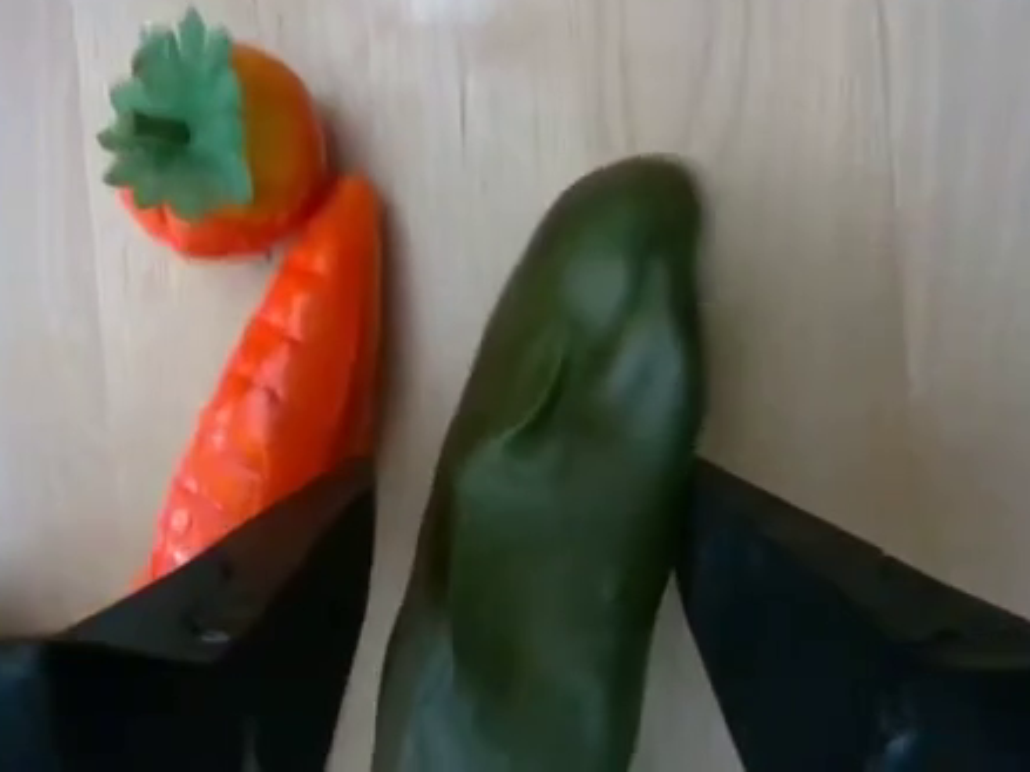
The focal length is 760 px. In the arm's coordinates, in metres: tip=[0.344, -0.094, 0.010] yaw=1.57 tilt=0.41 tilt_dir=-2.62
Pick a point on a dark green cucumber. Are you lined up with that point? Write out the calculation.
Dark green cucumber: at (559, 491)
Spot straight below the gripper: (529, 490)
Gap right in the picture ≈ 0.005 m
Gap up in the picture ≈ 0.003 m
Picture right, in the arm's axes = (cos(yaw), sin(yaw)) = (cos(1.57), sin(1.57)) = (0.001, 1.000)
Picture up, in the arm's axes = (-sin(yaw), cos(yaw)) = (-1.000, 0.001)
Move = gap right * picture right + gap up * picture up = 0.005 * (0.001, 1.000) + 0.003 * (-1.000, 0.001) = (-0.003, 0.005) m
Target = tip + move = (0.344, -0.094) + (-0.003, 0.005) = (0.341, -0.089) m
Distance to move = sqrt((-0.003)^2 + 0.005^2) = 0.006 m
Lined up (within 0.02 m)? 0.006 < 0.02, so yes
